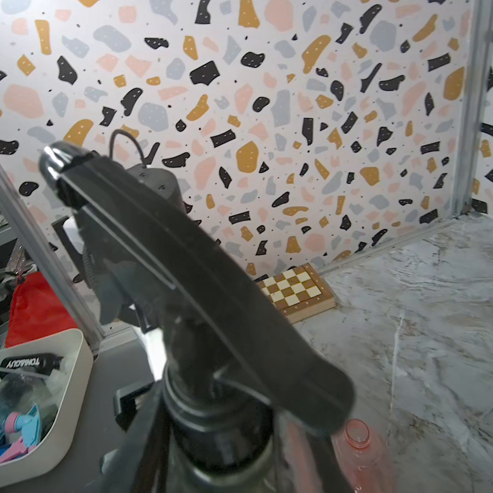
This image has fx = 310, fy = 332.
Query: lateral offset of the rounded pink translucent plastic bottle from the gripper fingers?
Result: Right 15.7cm
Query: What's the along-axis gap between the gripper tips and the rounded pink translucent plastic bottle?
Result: Approximately 14.4cm
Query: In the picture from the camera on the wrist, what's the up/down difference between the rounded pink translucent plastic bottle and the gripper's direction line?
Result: Down 28.7cm
